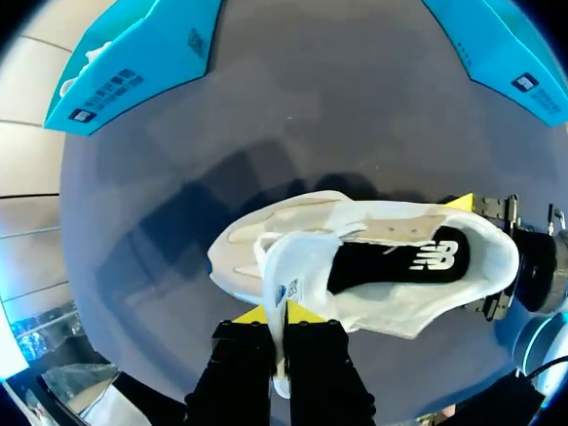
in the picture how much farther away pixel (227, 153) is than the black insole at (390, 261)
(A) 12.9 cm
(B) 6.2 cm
(B)
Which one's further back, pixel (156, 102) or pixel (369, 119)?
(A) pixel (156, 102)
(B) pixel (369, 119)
(A)
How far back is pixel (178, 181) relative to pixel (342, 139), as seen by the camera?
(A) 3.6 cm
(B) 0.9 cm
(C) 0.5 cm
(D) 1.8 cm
(A)
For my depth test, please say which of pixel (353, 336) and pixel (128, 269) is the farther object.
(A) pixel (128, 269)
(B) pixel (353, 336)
(A)
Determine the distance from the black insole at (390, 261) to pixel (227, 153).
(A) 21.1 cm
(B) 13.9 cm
(A)
